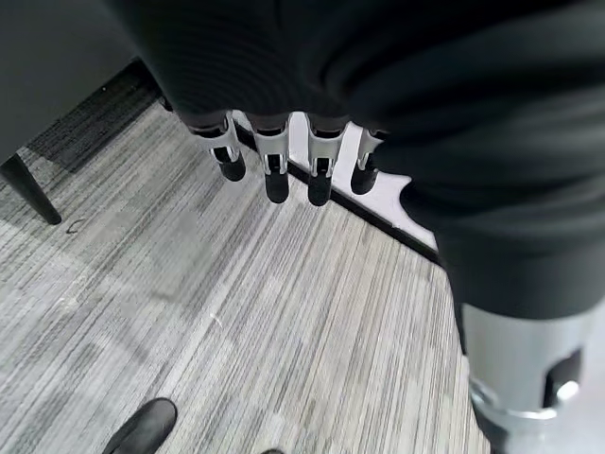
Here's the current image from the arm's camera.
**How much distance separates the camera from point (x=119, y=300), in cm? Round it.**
56 centimeters

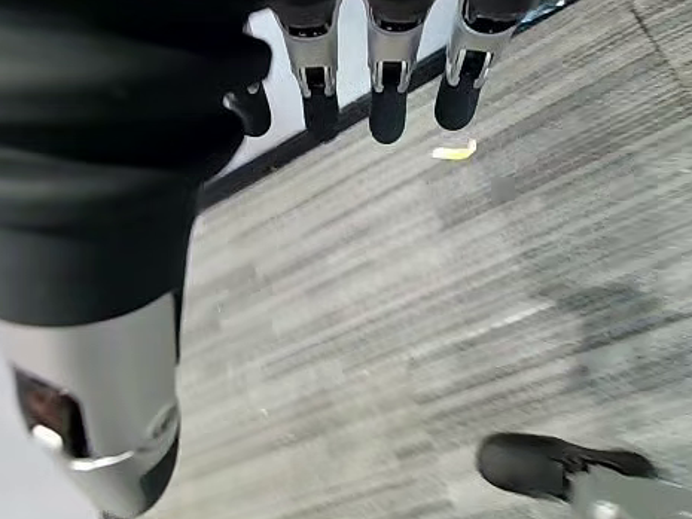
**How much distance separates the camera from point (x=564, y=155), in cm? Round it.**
65 centimeters

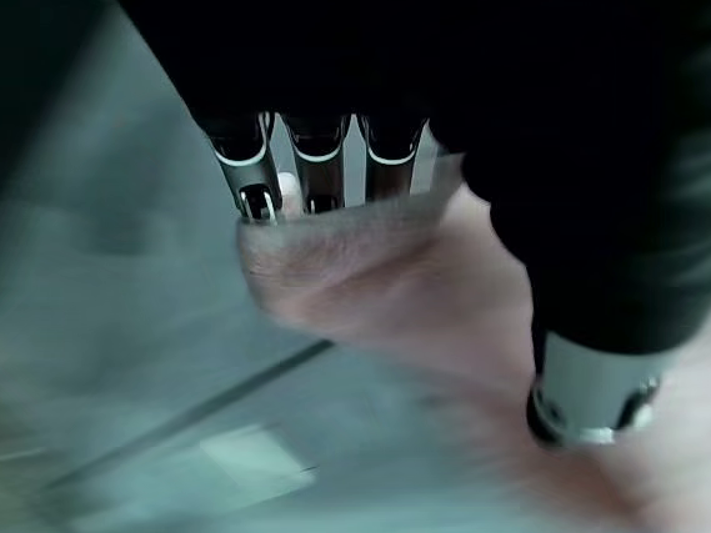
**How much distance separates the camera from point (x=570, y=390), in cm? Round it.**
8 centimeters

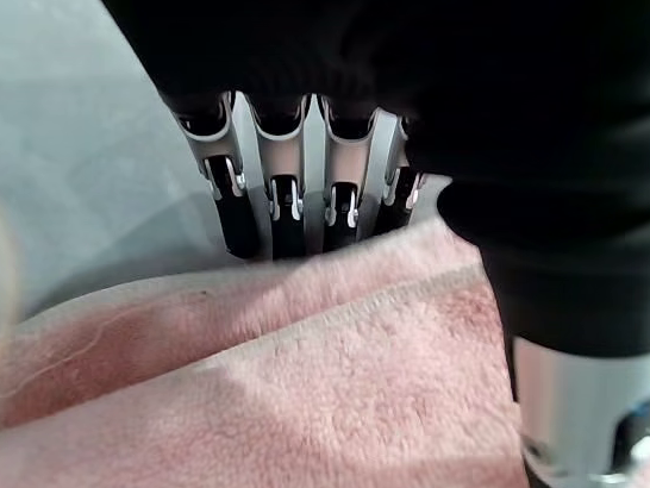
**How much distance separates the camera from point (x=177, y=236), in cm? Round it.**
19 centimeters

